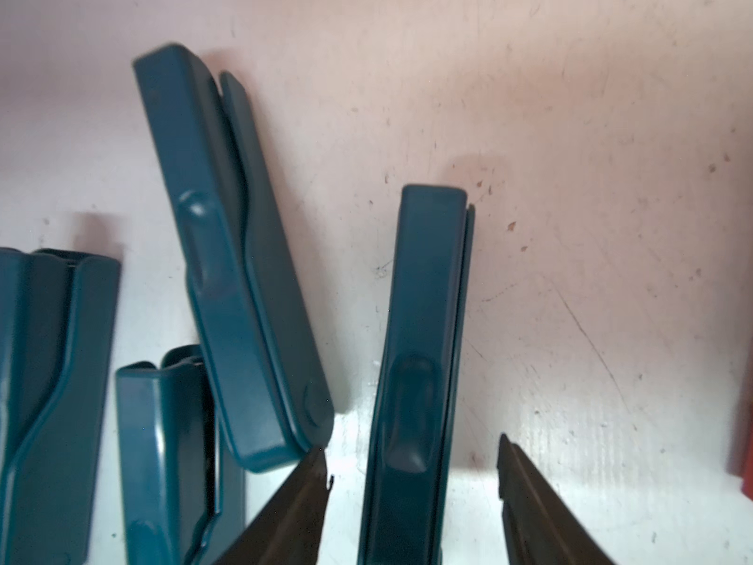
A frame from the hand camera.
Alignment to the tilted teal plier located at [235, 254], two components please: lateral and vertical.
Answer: 6.5 centimetres left, 4.7 centimetres up.
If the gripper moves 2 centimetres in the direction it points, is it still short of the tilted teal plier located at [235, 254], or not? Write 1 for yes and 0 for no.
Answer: 1
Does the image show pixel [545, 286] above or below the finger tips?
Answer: Above.
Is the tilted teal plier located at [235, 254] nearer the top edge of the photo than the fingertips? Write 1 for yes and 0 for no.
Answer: 1.
